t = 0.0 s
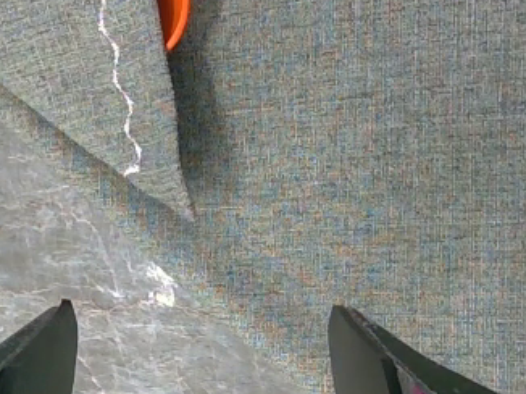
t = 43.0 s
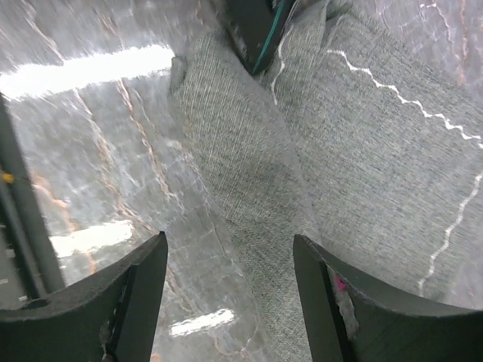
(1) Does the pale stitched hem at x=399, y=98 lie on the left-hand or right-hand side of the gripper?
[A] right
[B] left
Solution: [A] right
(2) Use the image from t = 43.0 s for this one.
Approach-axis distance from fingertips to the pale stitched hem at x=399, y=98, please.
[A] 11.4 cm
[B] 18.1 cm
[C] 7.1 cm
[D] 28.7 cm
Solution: [A] 11.4 cm
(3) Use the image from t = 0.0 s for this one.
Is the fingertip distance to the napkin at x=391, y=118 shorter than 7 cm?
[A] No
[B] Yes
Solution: [A] No
